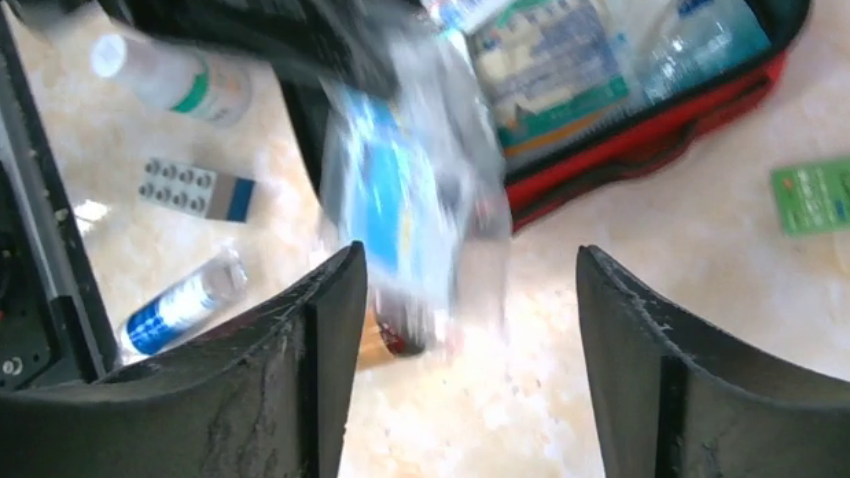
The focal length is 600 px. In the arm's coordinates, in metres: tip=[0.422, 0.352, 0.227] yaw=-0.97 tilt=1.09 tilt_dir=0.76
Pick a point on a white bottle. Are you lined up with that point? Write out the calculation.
White bottle: pixel (188, 83)
Spot straight below the gripper: (585, 280)
Offset right in the picture ~ -0.249 m
Offset up in the picture ~ 0.128 m
Picture right, in the arm's axes = (cos(yaw), sin(yaw)) = (cos(-0.97), sin(-0.97)) = (0.565, -0.825)
Picture up, in the arm's axes = (-sin(yaw), cos(yaw)) = (0.825, 0.565)
Move = offset right * picture right + offset up * picture up = -0.249 * (0.565, -0.825) + 0.128 * (0.825, 0.565) = (-0.035, 0.278) m
Goal = tip + move = (0.422, 0.352) + (-0.035, 0.278) = (0.387, 0.630) m
Length of the move = sqrt((-0.035)**2 + 0.278**2) = 0.280 m
Lined up (within 0.02 m)? 0.280 >= 0.02, so no
